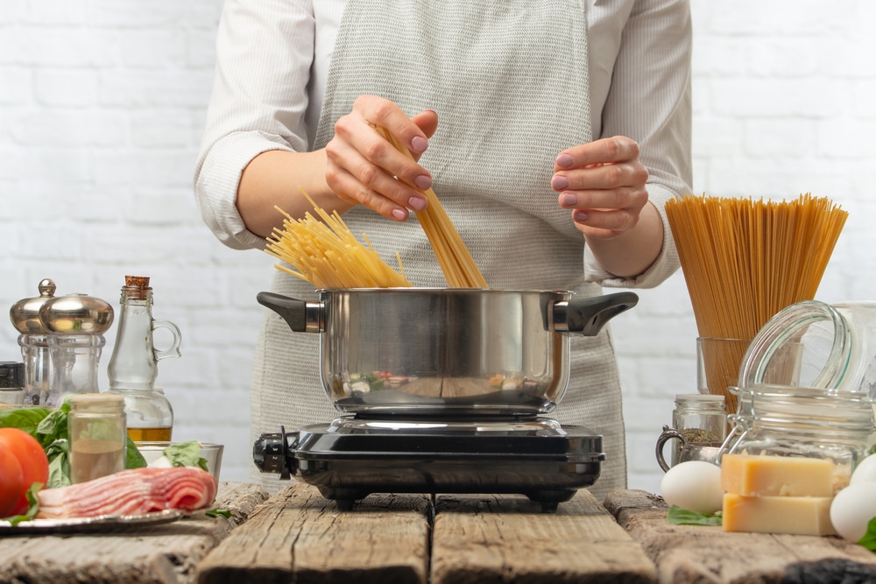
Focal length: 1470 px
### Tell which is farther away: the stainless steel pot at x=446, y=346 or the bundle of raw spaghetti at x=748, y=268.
The bundle of raw spaghetti.

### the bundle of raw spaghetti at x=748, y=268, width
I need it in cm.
15.5 centimetres.

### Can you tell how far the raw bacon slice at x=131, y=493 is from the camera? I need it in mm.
1112 millimetres.

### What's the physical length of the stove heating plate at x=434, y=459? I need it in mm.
283 millimetres.

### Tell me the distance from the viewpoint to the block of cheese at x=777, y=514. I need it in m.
1.092 metres.

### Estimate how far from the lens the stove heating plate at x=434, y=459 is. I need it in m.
1.180 metres.

